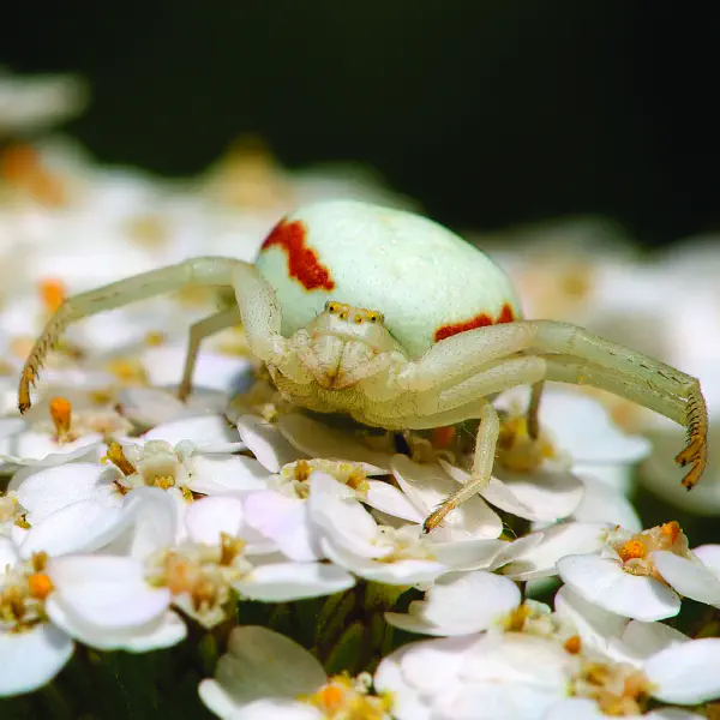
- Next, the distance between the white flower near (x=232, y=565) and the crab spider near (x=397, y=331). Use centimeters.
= 1.1
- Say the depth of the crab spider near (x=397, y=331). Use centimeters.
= 5.5
